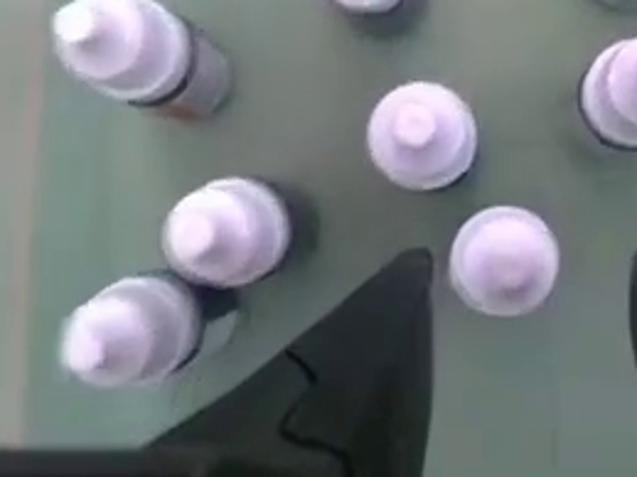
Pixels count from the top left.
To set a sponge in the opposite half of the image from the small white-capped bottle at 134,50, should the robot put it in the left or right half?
right
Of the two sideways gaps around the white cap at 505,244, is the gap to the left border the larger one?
yes
